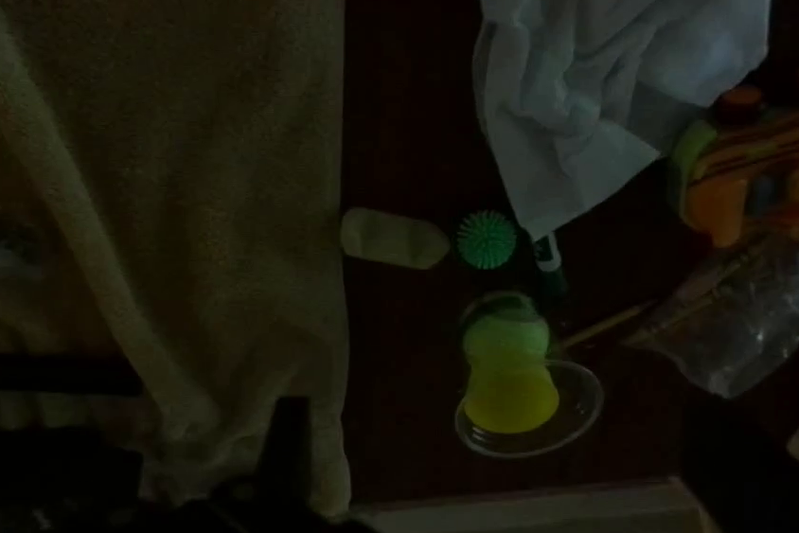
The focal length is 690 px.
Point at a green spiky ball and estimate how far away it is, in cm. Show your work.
Pixel: (488, 239)
Edge pixels: (456, 237), (517, 243)
Size in pixels = √((517 − 456)² + (243 − 237)²) = 61 px
Physical size ≈ 3.9 cm
Depth = focal length × physical size / size in pixels = 690 × 3.9 / 61 = 44.1 cm
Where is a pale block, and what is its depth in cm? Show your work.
Pixel: (394, 238)
Edge pixels: (340, 229), (450, 249)
Size in pixels = √((450 − 340)² + (249 − 229)²) = 112 px
Physical size ≈ 7.5 cm
Depth = focal length × physical size / size in pixels = 690 × 7.5 / 112 = 46.2 cm
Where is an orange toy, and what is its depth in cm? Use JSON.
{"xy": [777, 162], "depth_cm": 39.7}
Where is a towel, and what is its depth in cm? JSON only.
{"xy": [214, 220], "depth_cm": 43.3}
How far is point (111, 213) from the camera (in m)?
0.419
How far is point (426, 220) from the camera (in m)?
0.461
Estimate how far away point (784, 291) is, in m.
0.487
